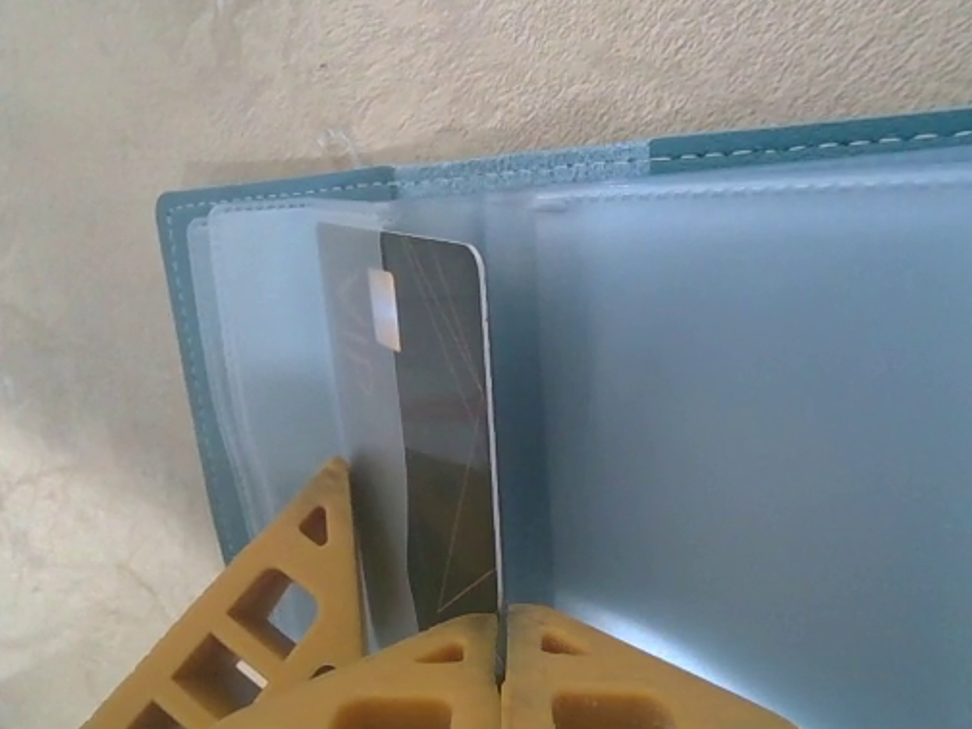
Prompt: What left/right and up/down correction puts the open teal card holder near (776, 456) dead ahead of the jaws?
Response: Right: 0.031 m, up: 0.025 m

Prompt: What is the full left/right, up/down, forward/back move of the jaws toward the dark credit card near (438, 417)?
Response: Left: 0.009 m, up: 0.023 m, forward: 0.016 m

